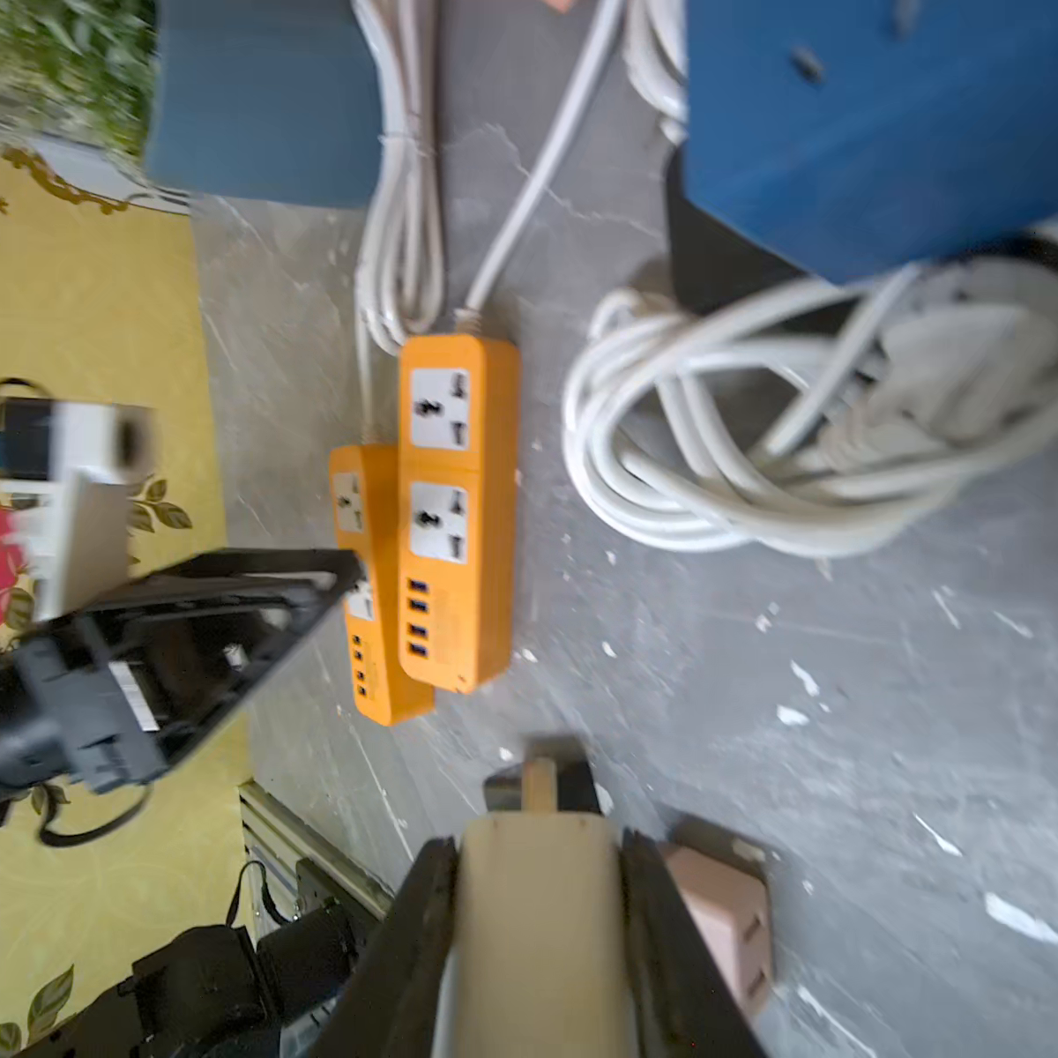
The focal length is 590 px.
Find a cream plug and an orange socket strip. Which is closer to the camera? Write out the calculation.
Cream plug: at (532, 924), depth ≈ 7.9 cm
Orange socket strip: at (458, 514), depth ≈ 28.2 cm
Compare the depths: 7.9 < 28.2
Closer: cream plug
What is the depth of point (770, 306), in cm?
15.5
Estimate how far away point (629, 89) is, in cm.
23.0
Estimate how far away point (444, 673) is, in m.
0.30
